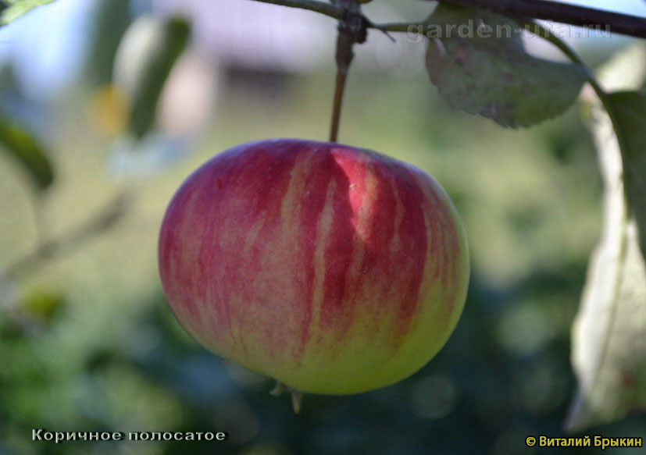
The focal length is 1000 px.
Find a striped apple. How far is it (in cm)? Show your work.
Position in the image: (315, 263)
Edge pixels: (161, 232), (465, 293)
Apparent span = √((465 - 161)² + (293 - 232)²) = 310 px
Actual span ≈ 7.2 cm
Depth = focal length · actual span / apparent span = 1000 · 7.2 / 310 = 23.2 cm
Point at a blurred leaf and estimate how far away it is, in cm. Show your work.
Position in the image: (149, 66)
Edge pixels: (132, 133), (163, 23)
Apparent span = √((163 - 132)² + (133 - 23)²) = 114 px
Actual span ≈ 4.3 cm
Depth = focal length · actual span / apparent span = 1000 · 4.3 / 114 = 37.7 cm
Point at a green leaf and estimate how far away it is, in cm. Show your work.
Position in the image: (495, 69)
Edge pixels: (426, 31), (569, 106)
Apparent span = √((569 - 426)² + (106 - 31)²) = 161 px
Actual span ≈ 3.8 cm
Depth = focal length · actual span / apparent span = 1000 · 3.8 / 161 = 23.6 cm
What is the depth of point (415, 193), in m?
0.237
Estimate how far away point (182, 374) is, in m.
0.519
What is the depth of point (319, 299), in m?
0.228
